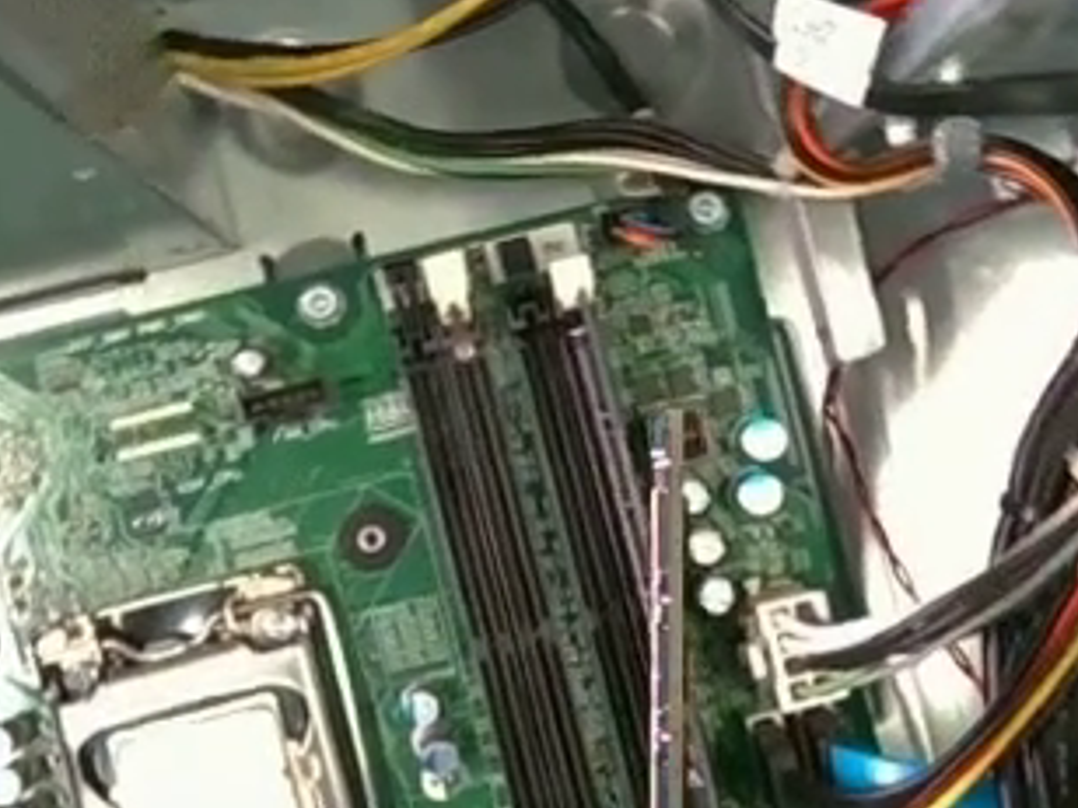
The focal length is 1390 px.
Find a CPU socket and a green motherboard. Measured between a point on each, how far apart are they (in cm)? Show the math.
CPU socket: pixel (222, 802), depth ≈ 24.4 cm
Green motherboard: pixel (50, 743), depth ≈ 24.5 cm
Offset across the image ≈ 3.2 cm
Depth offset = 24.5 - 24.4 = 0.1 cm
Straight-line distance = √(offset across the image² + depth offset²) = √(3.2² + 0.1²) = 3.2 cm
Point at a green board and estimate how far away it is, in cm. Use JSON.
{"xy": [89, 470], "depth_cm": 25.0}
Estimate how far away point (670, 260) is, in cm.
25.7
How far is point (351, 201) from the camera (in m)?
0.26
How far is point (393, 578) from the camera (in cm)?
25.2
